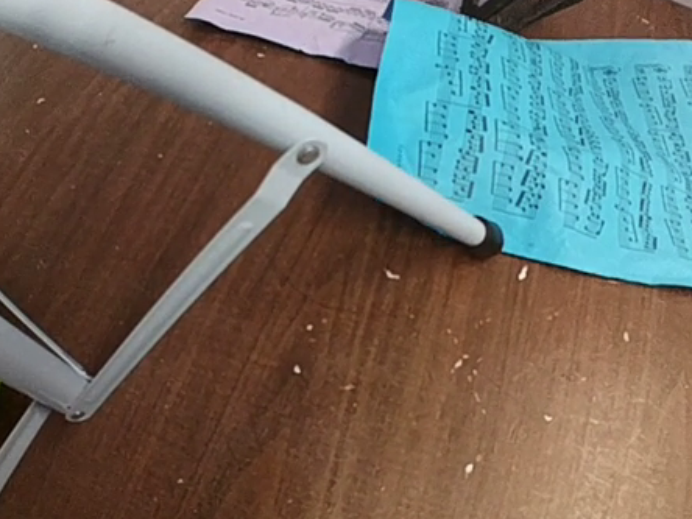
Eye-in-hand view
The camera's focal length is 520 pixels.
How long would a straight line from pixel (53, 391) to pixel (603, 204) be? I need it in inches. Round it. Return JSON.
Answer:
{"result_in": 11}
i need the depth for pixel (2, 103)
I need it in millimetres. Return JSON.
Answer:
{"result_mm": 347}
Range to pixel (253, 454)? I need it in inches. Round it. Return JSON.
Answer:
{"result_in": 9}
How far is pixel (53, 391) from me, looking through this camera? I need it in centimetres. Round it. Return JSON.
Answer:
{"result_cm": 17}
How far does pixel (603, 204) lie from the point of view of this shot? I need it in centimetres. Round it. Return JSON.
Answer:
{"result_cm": 28}
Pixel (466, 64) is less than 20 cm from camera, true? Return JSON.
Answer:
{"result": false}
